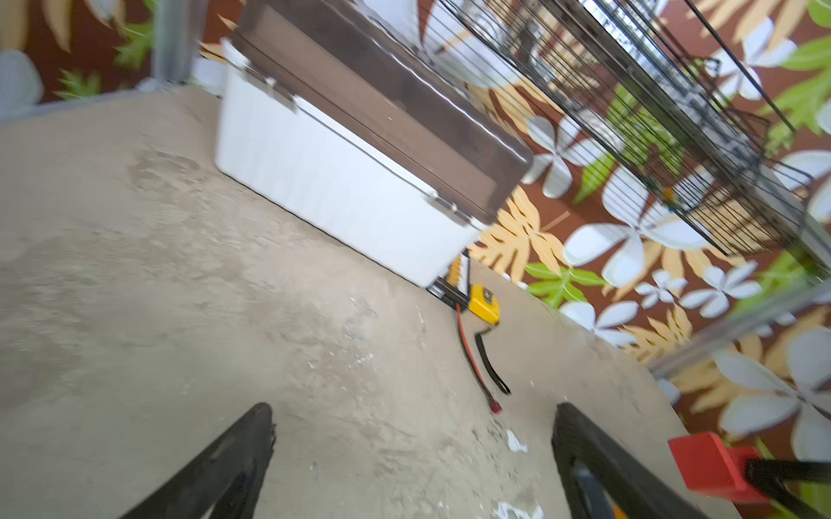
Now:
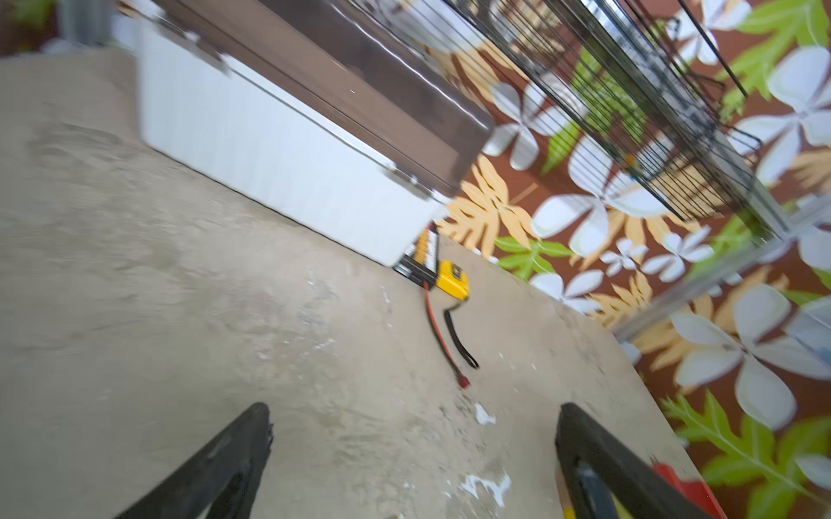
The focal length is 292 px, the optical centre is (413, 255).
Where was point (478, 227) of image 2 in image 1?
[508, 252]
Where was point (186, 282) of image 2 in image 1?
[249, 293]
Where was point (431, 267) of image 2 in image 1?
[463, 290]
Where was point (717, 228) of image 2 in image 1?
[765, 264]
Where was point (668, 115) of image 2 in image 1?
[707, 149]
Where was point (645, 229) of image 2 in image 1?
[684, 261]
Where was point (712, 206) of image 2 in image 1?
[758, 241]
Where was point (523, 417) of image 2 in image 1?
hidden
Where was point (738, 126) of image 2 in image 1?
[785, 161]
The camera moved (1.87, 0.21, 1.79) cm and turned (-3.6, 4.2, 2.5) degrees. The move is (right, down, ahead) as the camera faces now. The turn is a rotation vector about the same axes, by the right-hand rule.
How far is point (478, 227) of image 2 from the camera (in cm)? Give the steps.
Same point in image 1: (508, 252)
Lens distortion: small
With the camera's turn undone = (508, 252) rotated by (3.6, -4.2, -2.5) degrees = (484, 230)
Disparity in x = 484 - 478 = 6 px, too small to triangulate
Estimated depth ~ 62.2 cm
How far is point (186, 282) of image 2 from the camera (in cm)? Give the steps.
Same point in image 1: (249, 293)
Lens distortion: small
With the camera's turn undone = (249, 293) rotated by (3.6, -4.2, -2.5) degrees = (222, 284)
Disparity in x = 222 - 186 = 36 px
Pixels from centre = 222 - 413 = -191 px
Depth = (focal length * move right - pixels from centre * move ahead) / disparity = (292 * 1.87 - (-191) * 1.79) / 36 = (546.04 - (-341.89)) / 36 = 887.93 / 36 = 24.7 cm
